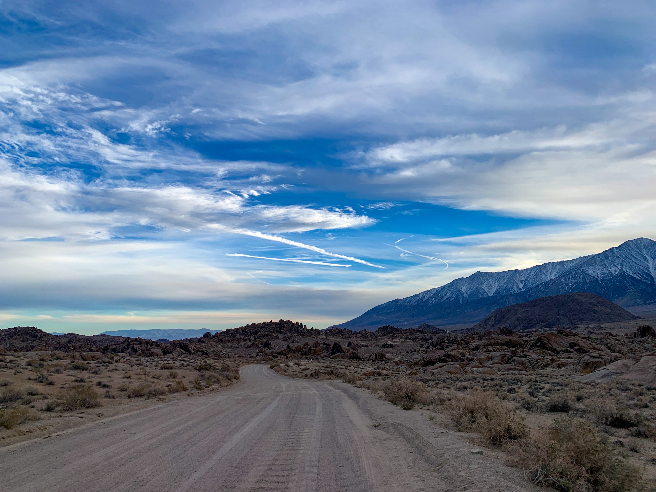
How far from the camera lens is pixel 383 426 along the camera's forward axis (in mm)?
13703

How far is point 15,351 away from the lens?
47.4m

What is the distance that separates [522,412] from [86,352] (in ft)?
174

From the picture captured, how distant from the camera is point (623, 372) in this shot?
25328 mm

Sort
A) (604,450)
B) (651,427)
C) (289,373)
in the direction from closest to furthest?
(604,450) < (651,427) < (289,373)

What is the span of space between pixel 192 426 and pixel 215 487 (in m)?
6.50

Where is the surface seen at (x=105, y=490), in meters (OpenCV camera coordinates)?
(-3.72, 4.08, 6.89)

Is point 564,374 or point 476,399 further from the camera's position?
point 564,374

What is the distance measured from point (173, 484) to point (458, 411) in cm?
1016

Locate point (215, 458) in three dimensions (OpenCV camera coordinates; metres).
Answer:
(-2.45, 4.65, 9.00)

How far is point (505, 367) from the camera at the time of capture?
1554 inches

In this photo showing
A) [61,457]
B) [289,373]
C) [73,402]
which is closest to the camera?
[61,457]

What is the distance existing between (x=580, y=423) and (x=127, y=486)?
8.30 metres

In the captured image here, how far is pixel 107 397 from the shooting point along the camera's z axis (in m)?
19.5

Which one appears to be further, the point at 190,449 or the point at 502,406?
the point at 502,406

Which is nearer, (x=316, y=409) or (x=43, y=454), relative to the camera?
(x=43, y=454)

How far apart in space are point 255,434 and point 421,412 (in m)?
7.41

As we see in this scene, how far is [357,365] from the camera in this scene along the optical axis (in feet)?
196

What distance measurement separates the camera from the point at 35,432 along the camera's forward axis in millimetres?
11414

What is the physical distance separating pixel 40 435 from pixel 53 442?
109 cm

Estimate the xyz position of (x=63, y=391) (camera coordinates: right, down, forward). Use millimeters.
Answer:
(-12108, 6639, 18859)

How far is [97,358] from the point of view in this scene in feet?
145

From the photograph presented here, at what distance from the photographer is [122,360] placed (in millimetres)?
47062
